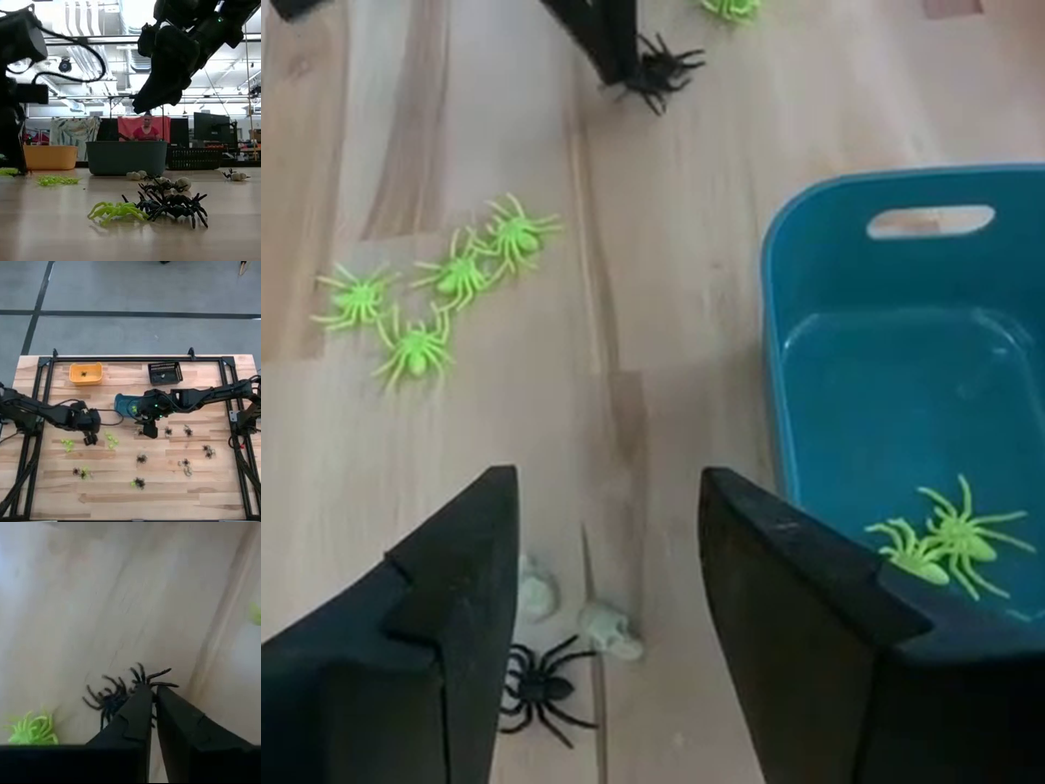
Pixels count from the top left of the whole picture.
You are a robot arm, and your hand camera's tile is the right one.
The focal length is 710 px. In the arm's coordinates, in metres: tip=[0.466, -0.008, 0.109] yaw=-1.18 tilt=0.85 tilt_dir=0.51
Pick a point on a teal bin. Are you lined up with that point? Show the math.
Teal bin: pixel (978, 415)
Where the gripper would land if lowered straight down: (643, 621)
Offset right in the picture ≈ 0.103 m
Offset up in the picture ≈ 0.057 m
Picture right, in the arm's axes = (cos(yaw), sin(yaw)) = (cos(-1.18), sin(-1.18)) = (0.381, -0.925)
Picture up, in the arm's axes = (-sin(yaw), cos(yaw)) = (0.925, 0.381)
Move = offset right × picture right + offset up × picture up = 0.103 × (0.381, -0.925) + 0.057 × (0.925, 0.381) = (0.092, -0.074) m
Target = tip + move = (0.466, -0.008) + (0.092, -0.074) = (0.558, -0.082) m
Distance to move = √(0.092² + (-0.074)²) = 0.118 m
Lined up (within 0.02 m)? 0.118 ≥ 0.02, so no
